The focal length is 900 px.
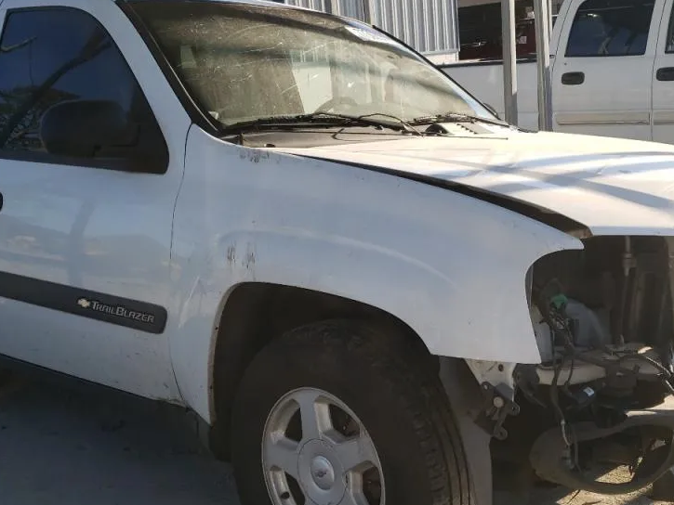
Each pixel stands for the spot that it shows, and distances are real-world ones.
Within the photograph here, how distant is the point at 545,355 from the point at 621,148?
137cm

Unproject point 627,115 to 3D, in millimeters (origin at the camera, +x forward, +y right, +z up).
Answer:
(8779, 2765, 1300)

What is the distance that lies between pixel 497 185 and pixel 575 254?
0.29m

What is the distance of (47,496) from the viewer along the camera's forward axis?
359 centimetres

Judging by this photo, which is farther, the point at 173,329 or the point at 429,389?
the point at 173,329

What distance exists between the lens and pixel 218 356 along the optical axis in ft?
9.51

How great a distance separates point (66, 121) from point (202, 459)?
167cm

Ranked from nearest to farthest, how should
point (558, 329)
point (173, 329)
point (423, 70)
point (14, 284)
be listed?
point (558, 329), point (173, 329), point (14, 284), point (423, 70)

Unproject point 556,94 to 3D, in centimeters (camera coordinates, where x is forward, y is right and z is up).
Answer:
(923, 220, 158)

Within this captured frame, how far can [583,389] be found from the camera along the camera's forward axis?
239 centimetres

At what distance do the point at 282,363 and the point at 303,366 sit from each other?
0.31ft

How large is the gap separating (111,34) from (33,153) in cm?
56

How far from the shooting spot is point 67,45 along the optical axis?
3.47 metres

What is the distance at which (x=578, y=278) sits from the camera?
2568 millimetres

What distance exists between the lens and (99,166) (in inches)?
126

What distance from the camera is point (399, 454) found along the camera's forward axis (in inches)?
94.3

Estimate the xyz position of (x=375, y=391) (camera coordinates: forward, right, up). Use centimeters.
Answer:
(242, 10, -38)

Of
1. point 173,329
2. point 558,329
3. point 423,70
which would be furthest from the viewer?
point 423,70

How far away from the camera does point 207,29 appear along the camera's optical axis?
3.47 meters

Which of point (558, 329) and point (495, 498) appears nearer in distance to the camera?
point (558, 329)

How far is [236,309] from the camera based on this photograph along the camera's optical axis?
2846 millimetres

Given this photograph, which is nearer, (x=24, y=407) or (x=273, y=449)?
(x=273, y=449)

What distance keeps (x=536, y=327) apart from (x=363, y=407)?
1.70 ft
